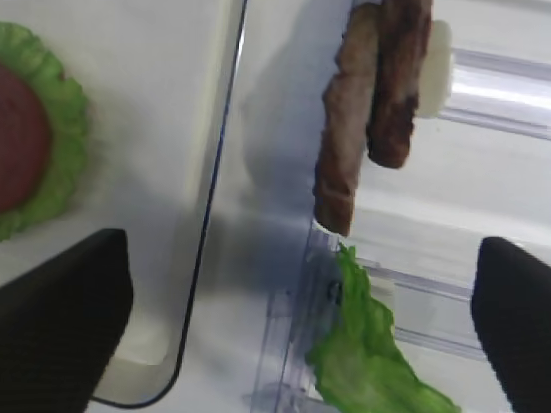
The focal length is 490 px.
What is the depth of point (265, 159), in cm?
26.0
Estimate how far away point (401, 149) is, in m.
0.171
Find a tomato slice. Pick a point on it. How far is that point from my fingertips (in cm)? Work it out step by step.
Where the fingertips would meet: pixel (307, 258), depth ~ 12.2 cm
Tomato slice: pixel (12, 132), depth ~ 24.1 cm
Forward = object depth - fingertip depth = 24.1 - 12.2 = 11.9 cm
Right of the fingertips ~ -14.5 cm
Down from the fingertips ~ -3.8 cm
Straight-line distance = sqrt(forward**2 + right**2 + down**2) = sqrt(11.9**2 + (-14.5)**2 + (-3.8)**2) = 19.1 cm
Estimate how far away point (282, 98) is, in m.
0.257
